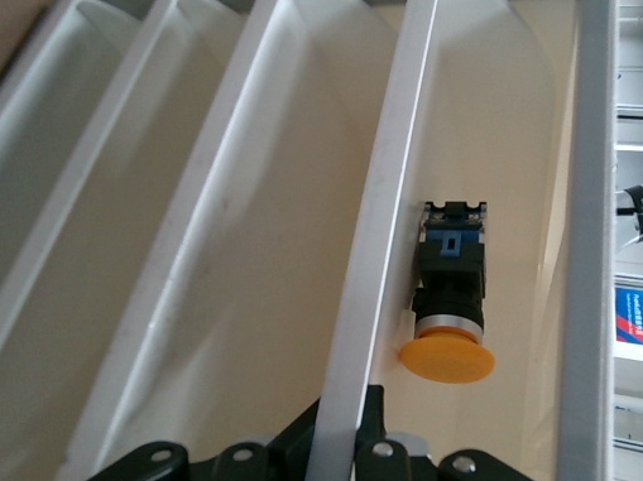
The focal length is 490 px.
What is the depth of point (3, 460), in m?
0.173
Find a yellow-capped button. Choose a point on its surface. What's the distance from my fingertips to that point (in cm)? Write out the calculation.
Where the fingertips would meet: at (348, 413), depth ≈ 16.4 cm
Yellow-capped button: at (446, 356), depth ≈ 19.7 cm
Ahead = object depth - fingertip depth = 19.7 - 16.4 = 3.3 cm
Right of the fingertips ≈ 3.7 cm
Down from the fingertips ≈ -1.1 cm
Distance = sqrt(ahead^2 + right^2 + down^2) = sqrt(3.3^2 + 3.7^2 + (-1.1)^2) = 5.1 cm
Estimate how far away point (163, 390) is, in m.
0.157
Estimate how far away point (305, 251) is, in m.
0.226
